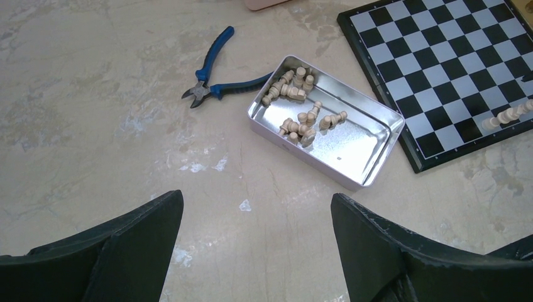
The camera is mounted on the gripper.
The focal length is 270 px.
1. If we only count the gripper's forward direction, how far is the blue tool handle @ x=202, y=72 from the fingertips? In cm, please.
28.9 cm
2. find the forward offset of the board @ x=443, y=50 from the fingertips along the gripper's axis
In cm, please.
32.5 cm
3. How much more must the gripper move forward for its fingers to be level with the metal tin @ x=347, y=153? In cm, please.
18.6 cm
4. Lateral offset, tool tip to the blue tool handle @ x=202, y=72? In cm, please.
left by 9.7 cm
